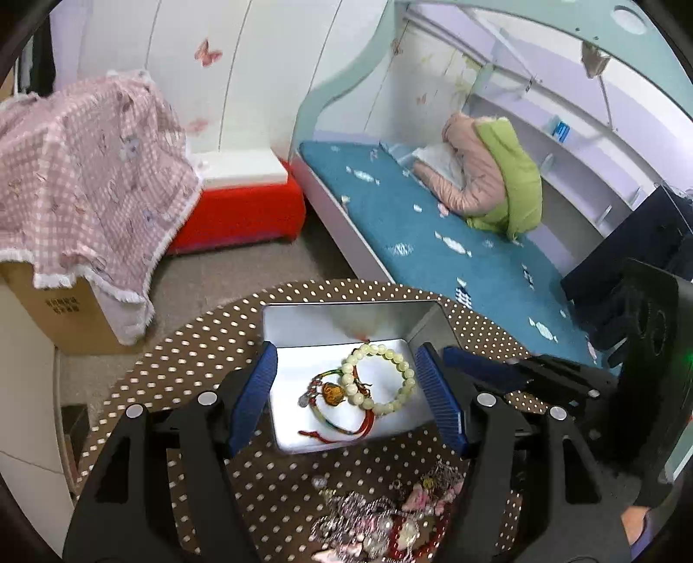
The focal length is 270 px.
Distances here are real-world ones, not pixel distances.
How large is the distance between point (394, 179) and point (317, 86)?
61.5 cm

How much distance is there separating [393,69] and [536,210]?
41.94 inches

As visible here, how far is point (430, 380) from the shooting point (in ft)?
0.31

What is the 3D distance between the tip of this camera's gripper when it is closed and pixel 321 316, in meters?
0.06

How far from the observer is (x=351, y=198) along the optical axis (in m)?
0.98

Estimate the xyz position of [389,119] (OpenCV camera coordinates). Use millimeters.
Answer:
(254, -950, 1373)

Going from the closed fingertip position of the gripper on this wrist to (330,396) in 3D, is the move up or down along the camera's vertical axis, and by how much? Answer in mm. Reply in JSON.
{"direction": "down", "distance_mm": 56}

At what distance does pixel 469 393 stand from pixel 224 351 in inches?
7.48

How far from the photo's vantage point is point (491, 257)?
102.3 centimetres

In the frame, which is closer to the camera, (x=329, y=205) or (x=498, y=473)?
(x=498, y=473)

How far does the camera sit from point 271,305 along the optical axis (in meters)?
0.17

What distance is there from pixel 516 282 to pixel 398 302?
1.03 m

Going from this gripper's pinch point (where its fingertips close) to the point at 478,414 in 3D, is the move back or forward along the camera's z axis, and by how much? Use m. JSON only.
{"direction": "back", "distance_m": 0.064}

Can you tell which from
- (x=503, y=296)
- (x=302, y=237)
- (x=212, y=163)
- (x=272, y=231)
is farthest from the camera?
(x=302, y=237)

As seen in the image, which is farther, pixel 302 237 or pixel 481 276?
pixel 302 237

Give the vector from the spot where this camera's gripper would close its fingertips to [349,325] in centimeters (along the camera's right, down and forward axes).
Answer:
(0.3, 0.2, 7.9)

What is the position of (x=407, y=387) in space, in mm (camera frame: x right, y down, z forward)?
(55, 97, 220)

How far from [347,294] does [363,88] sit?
4.420 ft

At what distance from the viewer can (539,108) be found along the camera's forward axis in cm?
104.8

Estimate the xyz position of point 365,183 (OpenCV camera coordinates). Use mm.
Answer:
(83, -416, 1109)

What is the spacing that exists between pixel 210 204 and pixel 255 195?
195 millimetres

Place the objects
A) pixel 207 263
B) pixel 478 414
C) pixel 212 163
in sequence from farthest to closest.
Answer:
1. pixel 207 263
2. pixel 212 163
3. pixel 478 414

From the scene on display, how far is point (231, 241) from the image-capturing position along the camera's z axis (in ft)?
3.69

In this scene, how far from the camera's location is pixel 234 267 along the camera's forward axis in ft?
3.75

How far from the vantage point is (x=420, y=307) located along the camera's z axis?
21.3cm

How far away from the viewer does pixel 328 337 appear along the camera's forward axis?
0.22 metres

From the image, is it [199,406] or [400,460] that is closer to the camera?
[199,406]
